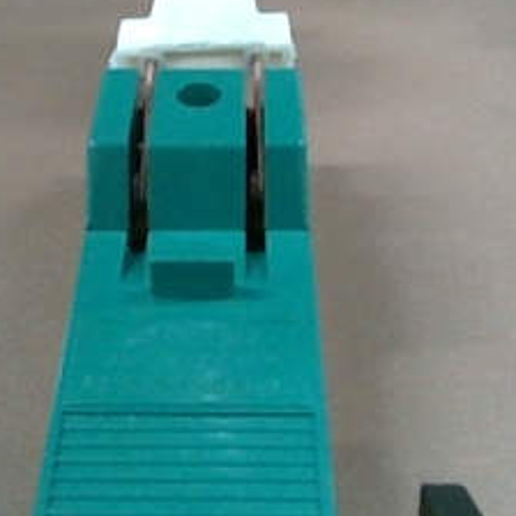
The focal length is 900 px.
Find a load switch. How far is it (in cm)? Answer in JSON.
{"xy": [187, 378], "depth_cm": 14.3}
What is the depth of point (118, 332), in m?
0.15
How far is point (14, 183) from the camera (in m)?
0.23
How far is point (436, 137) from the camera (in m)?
0.25
